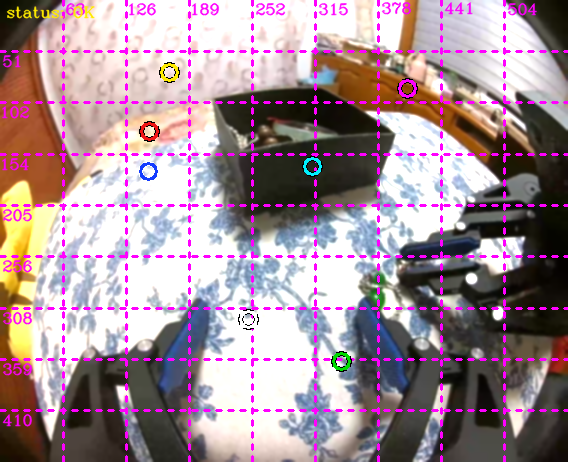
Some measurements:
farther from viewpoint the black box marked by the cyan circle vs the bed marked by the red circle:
bed
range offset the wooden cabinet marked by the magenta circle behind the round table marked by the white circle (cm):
86.7
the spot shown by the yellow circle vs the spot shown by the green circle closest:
spot shown by the green circle
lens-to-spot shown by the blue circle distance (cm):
20.1
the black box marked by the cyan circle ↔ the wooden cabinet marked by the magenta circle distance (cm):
148.6
